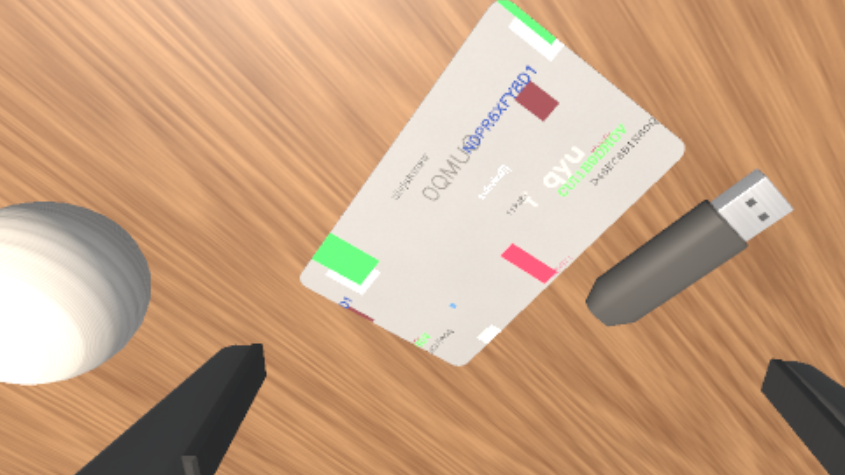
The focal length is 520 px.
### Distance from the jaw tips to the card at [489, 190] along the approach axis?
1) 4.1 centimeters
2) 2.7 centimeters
1

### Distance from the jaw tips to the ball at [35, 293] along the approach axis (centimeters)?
1.0 centimeters

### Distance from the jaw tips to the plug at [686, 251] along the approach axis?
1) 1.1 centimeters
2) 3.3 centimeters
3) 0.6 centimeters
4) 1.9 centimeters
2

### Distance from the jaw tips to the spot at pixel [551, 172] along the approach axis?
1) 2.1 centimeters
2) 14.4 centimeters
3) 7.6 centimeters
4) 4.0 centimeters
4

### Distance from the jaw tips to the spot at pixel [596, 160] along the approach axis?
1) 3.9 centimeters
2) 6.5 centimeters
1

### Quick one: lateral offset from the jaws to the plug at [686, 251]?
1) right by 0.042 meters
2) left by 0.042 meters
1

